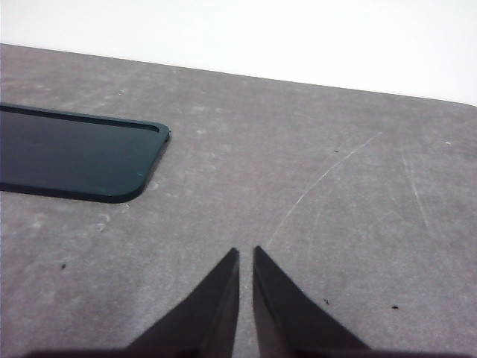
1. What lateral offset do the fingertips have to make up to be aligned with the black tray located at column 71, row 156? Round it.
left: 18 cm
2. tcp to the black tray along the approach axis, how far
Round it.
about 24 cm
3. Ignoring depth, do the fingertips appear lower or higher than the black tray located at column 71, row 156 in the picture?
lower
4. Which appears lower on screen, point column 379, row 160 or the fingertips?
the fingertips
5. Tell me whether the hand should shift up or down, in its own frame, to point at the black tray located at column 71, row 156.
down
